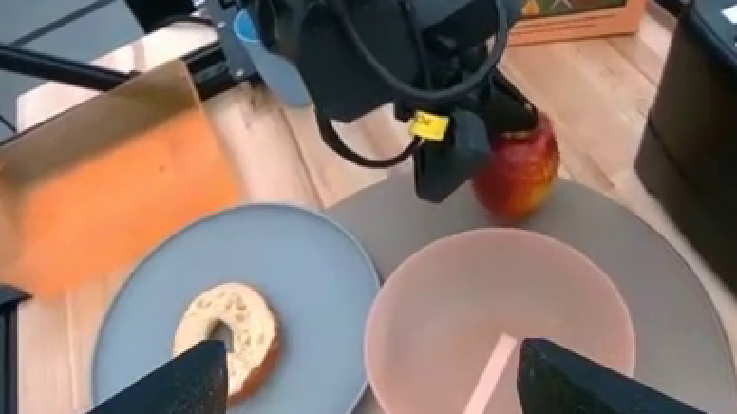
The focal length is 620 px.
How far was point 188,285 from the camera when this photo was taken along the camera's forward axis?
0.566 meters

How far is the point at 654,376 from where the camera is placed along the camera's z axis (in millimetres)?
437

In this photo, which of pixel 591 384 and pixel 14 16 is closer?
pixel 591 384

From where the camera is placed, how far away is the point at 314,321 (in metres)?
0.514

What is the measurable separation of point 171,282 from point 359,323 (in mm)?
194

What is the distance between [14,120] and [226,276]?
0.421 metres

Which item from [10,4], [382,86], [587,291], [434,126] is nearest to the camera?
[382,86]

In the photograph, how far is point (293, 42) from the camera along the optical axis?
31.6 centimetres

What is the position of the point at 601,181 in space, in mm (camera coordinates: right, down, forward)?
(197, -21, 546)

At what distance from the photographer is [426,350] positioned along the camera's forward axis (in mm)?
460

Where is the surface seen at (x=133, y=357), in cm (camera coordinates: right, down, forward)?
(-21.0, 13.5, 53.1)

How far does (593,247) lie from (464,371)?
14.8 cm

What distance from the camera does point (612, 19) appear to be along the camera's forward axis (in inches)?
24.72

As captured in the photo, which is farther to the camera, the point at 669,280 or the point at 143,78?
the point at 143,78

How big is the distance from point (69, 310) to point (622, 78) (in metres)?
0.582

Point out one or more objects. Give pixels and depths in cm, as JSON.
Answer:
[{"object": "pale strip", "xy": [489, 376], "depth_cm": 45.6}]

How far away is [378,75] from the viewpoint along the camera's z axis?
313 millimetres

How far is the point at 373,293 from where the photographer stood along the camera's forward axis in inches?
20.21
